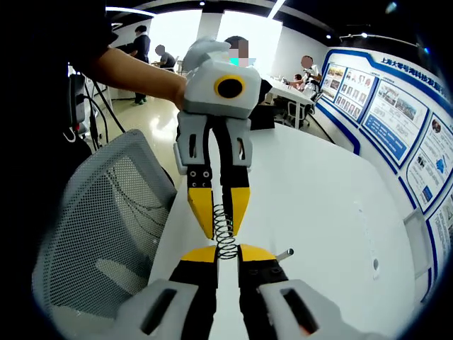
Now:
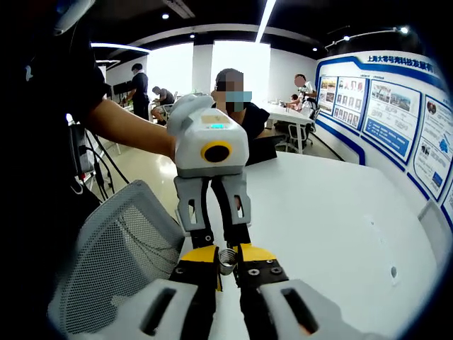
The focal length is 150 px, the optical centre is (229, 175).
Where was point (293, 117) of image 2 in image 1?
[294, 95]
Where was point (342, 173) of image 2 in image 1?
[338, 157]
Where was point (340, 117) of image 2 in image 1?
[341, 105]
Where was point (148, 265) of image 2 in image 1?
[136, 224]
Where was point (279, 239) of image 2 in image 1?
[272, 207]
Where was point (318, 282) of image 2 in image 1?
[307, 257]
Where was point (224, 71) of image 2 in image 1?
[231, 38]
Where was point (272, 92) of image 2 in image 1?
[276, 68]
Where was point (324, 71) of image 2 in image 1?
[333, 59]
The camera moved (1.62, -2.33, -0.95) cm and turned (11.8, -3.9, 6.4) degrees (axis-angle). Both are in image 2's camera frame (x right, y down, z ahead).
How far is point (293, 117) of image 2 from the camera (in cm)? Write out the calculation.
Match in image 1: (294, 95)
Lens distortion: too large to triangulate
Depth by eye ≈ 185.9 cm
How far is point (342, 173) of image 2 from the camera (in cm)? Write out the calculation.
Match in image 1: (338, 157)
Lens distortion: too large to triangulate
Depth by eye ≈ 58.2 cm
